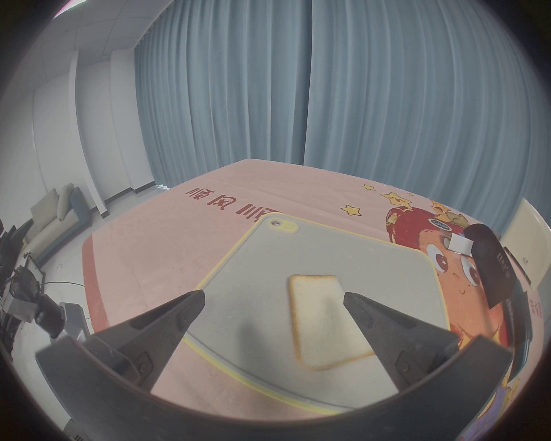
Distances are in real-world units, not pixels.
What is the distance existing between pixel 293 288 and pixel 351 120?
3.012 feet

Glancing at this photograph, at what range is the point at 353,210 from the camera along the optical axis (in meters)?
0.25

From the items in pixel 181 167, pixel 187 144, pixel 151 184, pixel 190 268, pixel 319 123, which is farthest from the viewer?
pixel 151 184

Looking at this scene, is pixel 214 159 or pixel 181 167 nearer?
pixel 214 159

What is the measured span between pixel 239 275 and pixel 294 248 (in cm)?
6.9

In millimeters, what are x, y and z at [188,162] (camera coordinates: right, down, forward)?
(-1065, -720, 1593)

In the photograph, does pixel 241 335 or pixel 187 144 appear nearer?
pixel 241 335

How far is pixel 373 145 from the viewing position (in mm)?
685

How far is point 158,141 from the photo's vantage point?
5.551 ft

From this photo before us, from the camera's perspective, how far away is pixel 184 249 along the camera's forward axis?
17.2 centimetres

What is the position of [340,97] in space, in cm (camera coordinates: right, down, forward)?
(35.3, -68.0, 63.2)

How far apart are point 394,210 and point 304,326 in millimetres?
288

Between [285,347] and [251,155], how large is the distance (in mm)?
1235

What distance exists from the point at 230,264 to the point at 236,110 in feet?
4.19

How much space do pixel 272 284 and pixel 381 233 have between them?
179 millimetres

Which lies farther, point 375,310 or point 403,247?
point 403,247

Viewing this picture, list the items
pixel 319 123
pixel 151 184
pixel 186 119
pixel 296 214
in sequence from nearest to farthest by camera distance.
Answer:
pixel 296 214, pixel 319 123, pixel 186 119, pixel 151 184

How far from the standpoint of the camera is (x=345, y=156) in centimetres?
79.7

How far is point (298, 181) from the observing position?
0.36 metres

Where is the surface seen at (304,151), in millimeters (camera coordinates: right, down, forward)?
(186, -459, 921)

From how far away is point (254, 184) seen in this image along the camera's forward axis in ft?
1.12

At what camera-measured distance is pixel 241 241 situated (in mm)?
183

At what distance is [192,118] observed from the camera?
121.5 cm
